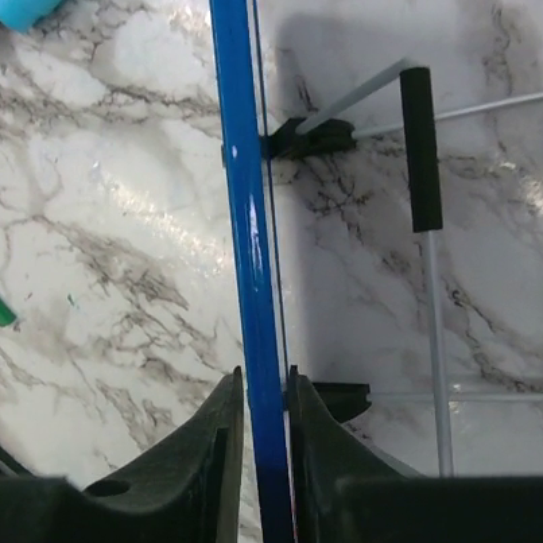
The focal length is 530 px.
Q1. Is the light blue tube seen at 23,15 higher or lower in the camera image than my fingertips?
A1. higher

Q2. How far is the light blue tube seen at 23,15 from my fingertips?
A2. 0.309m

